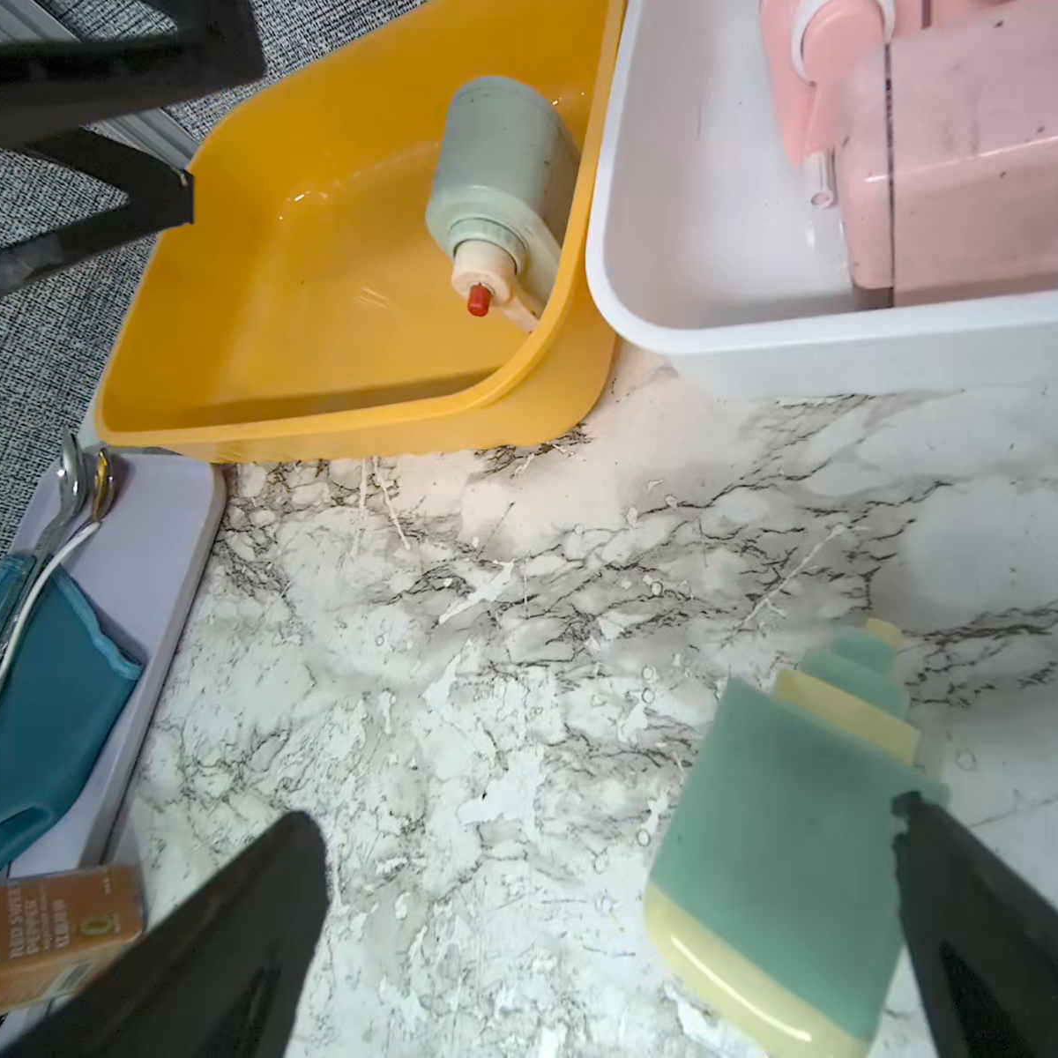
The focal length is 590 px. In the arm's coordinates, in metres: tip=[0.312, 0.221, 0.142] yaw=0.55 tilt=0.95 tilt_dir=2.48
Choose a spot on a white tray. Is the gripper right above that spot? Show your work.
White tray: at (708, 189)
Where the gripper would land: (710, 830)
Offset right in the image: about -0.001 m
Offset up in the image: about 0.253 m
Image right, in the arm's axes = (cos(yaw), sin(yaw)) = (cos(0.55), sin(0.55)) = (0.853, 0.523)
Image up, in the arm's axes = (-sin(yaw), cos(yaw)) = (-0.523, 0.853)
Move = offset right * image right + offset up * image up = -0.001 * (0.853, 0.523) + 0.253 * (-0.523, 0.853) = (-0.133, 0.215) m
New position = tip + move = (0.312, 0.221) + (-0.133, 0.215) = (0.179, 0.436) m
Length of the move = sqrt((-0.133)^2 + 0.215^2) = 0.253 m
Lined up (within 0.02 m)? 0.253 >= 0.02, so no
